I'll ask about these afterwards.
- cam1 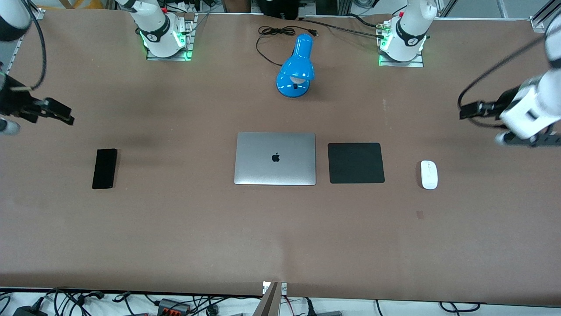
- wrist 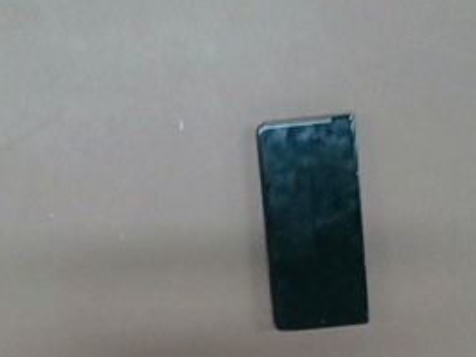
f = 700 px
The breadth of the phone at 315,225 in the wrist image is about 7.0 centimeters.
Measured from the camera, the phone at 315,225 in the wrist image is 51.6 centimeters away.
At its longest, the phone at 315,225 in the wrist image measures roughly 15.6 centimeters.
